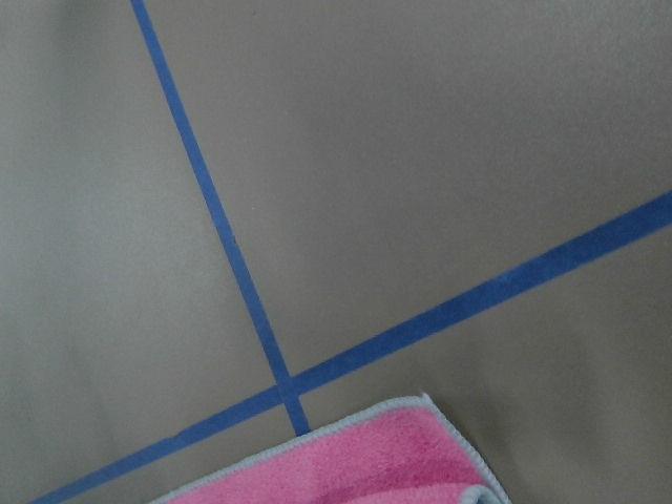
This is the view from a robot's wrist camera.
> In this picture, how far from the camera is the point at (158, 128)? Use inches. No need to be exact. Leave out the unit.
12
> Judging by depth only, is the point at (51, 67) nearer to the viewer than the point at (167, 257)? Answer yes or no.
no
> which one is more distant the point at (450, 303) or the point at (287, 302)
point at (287, 302)
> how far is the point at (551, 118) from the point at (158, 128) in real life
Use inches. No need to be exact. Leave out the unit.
9
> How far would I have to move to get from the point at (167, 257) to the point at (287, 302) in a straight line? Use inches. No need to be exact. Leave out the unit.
4
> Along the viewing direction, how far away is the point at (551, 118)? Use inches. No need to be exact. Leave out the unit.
7
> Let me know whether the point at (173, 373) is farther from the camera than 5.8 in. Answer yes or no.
yes
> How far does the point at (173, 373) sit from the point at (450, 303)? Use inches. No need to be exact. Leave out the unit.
7
